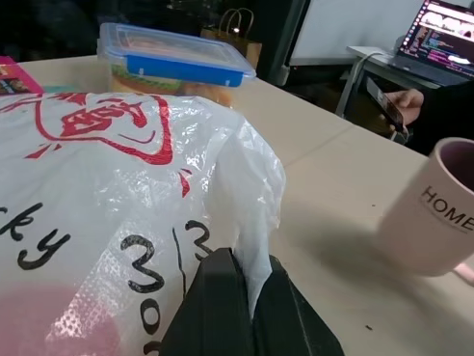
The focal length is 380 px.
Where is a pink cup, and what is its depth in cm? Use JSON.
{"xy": [449, 212], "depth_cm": 28.1}
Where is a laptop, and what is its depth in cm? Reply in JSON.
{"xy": [451, 42], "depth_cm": 127.4}
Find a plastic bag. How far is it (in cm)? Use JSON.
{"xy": [55, 219], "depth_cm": 9.9}
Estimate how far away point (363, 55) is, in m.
1.323
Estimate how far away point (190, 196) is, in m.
0.118
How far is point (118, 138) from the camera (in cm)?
13.1
